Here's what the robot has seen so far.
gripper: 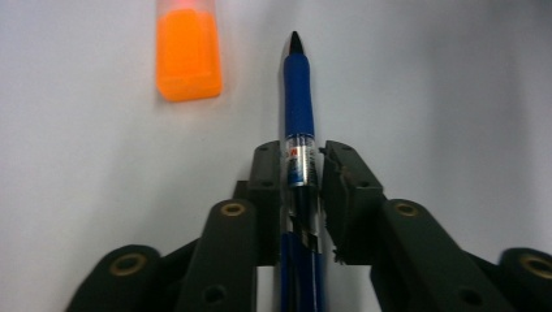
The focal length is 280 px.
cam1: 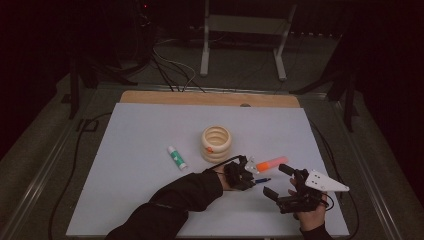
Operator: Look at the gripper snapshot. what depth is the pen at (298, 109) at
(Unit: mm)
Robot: about 102 mm
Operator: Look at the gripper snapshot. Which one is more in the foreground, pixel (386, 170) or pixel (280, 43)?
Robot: pixel (386, 170)
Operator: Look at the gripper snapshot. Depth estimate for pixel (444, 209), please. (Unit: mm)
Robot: about 107 mm
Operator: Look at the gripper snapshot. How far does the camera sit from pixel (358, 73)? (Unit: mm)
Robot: about 130 mm
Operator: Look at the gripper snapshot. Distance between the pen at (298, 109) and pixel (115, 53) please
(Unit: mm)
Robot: about 98 mm
